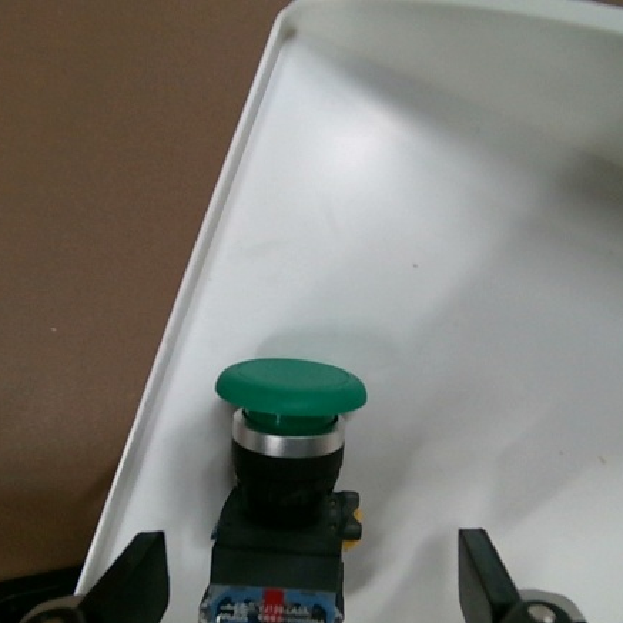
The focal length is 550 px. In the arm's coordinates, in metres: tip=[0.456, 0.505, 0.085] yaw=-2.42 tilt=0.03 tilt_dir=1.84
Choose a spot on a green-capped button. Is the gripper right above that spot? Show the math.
Green-capped button: pixel (287, 471)
Spot straight below the gripper: (311, 545)
Offset right in the picture ≈ -0.008 m
Offset up in the picture ≈ 0.020 m
Picture right, in the arm's axes = (cos(yaw), sin(yaw)) = (cos(-2.42), sin(-2.42)) = (-0.751, -0.661)
Picture up, in the arm's axes = (-sin(yaw), cos(yaw)) = (0.661, -0.751)
Move = offset right × picture right + offset up × picture up = -0.008 × (-0.751, -0.661) + 0.020 × (0.661, -0.751) = (0.019, -0.010) m
Target = tip + move = (0.456, 0.505) + (0.019, -0.010) = (0.475, 0.495) m
Length of the move = √(0.019² + (-0.010)²) = 0.021 m
Lined up (within 0.02 m)? 0.021 ≥ 0.02, so no
